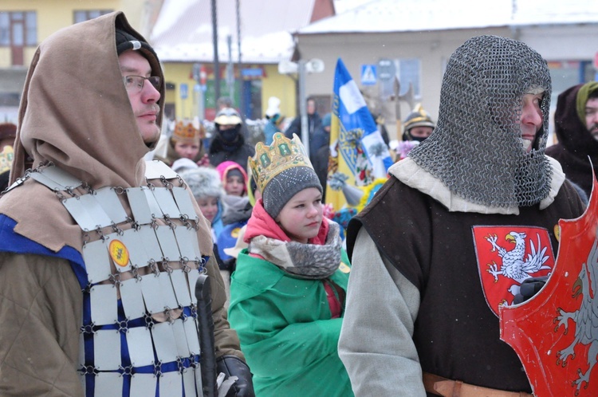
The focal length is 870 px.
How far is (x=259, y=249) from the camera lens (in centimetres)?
398

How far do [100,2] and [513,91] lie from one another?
4274cm

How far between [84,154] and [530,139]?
4.56ft

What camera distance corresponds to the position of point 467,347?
8.32 ft

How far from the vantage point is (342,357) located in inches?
104

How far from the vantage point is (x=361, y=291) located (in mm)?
2619

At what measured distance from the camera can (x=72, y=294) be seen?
241cm

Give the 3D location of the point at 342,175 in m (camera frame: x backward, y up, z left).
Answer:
(-6.74, 0.18, -0.34)

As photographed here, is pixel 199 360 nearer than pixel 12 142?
Yes

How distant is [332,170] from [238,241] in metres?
1.99

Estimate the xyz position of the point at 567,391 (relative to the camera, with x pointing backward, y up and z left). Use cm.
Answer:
(-253, -56, -78)

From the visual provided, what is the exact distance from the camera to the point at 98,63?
2578 millimetres

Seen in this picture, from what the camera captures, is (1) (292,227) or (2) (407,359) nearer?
(2) (407,359)

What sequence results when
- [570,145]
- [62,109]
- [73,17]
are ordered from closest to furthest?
[62,109], [570,145], [73,17]

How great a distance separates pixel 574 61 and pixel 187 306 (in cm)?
2613

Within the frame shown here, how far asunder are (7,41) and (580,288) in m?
44.6

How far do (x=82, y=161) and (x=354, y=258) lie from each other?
2.86 feet

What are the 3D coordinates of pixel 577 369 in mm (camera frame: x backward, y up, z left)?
(-2576, -508, -828)

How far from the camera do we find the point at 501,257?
8.49ft

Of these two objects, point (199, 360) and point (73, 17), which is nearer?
point (199, 360)

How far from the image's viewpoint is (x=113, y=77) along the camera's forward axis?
2.58m

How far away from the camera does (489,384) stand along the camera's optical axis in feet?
8.27

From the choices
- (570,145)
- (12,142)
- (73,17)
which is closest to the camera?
(570,145)
